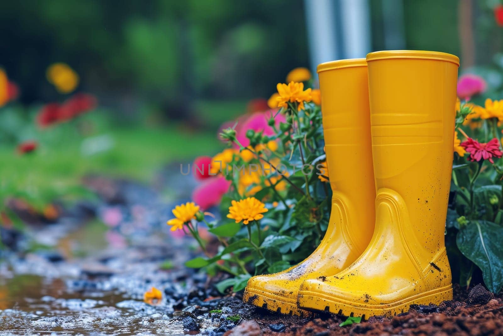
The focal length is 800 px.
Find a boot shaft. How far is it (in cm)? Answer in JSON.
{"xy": [415, 133], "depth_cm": 111.3}
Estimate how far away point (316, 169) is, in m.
1.271
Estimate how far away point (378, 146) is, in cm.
112.9
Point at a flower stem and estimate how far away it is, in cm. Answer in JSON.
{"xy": [276, 169], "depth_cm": 124.4}
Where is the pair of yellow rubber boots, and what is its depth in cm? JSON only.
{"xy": [378, 189], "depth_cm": 114.4}
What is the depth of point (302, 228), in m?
1.286
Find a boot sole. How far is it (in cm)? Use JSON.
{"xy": [369, 310], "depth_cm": 106.2}
